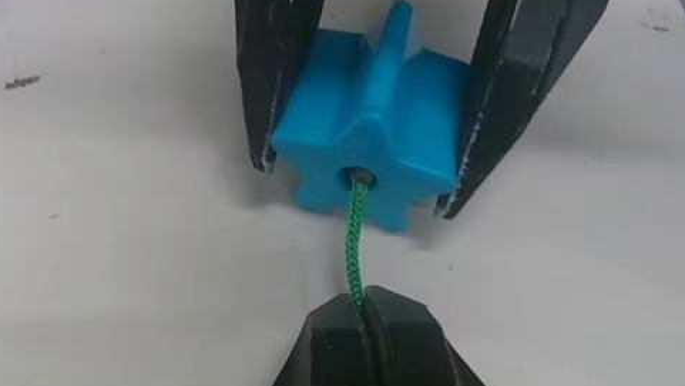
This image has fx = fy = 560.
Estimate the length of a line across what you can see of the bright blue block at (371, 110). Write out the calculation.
Real span ≈ 3.1 cm
Endpoints: (299, 79), (458, 149)
Span in pixels = √((458 - 299)² + (149 - 79)²) = 174 px
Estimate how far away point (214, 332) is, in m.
0.099
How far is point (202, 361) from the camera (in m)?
0.097
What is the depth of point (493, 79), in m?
0.088
